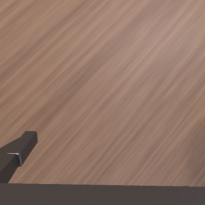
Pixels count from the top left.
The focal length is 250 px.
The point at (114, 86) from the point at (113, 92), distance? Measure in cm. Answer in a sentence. The vector from the point at (114, 86) to the point at (113, 92) has a length of 0.6 cm.
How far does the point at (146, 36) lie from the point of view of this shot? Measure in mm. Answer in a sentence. From the viewpoint of this photo, the point at (146, 36) is 240 mm away.
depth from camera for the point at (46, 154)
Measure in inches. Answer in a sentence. The z-distance from the camera to the point at (46, 154) is 8.3 in.
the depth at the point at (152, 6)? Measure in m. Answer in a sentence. The point at (152, 6) has a depth from the camera of 0.241 m.
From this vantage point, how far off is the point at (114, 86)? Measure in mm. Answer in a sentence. The point at (114, 86) has a depth from the camera of 230 mm.
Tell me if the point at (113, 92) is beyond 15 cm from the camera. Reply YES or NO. YES.
